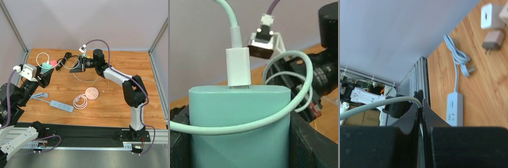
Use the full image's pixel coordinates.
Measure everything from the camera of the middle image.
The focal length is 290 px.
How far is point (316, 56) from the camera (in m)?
0.422
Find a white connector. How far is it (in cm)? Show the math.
Pixel: (238, 64)
Endpoints: (235, 26), (239, 85)
Span in the image = √((239 − 235)² + (85 − 26)²) = 59 px
Actual span ≈ 2.5 cm
Depth = focal length × actual span ÷ span in the image = 290 × 2.5 ÷ 59 = 12.3 cm
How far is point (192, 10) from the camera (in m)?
0.710
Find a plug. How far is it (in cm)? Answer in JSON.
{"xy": [238, 142], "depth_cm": 11.0}
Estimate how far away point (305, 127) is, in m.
0.115
